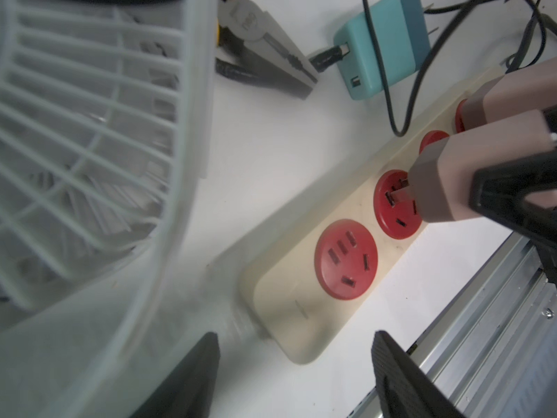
So how far away from us is pixel (288, 382) in this picture in cm? Roughly is fine. Answer: 13 cm
Is the power strip at (287, 300) out past 19 cm from the camera? Yes or no? Answer: no
Seen from the camera, which is farther off, pixel (234, 332) or pixel (449, 214)? Answer: pixel (234, 332)
Depth check: is pixel (516, 252) in front of pixel (366, 52) from the camera's point of view? Yes or no? Answer: no
Any idea how far the power strip at (287, 300) is from pixel (449, 214) in cm? Roughly is fine. Answer: 8 cm
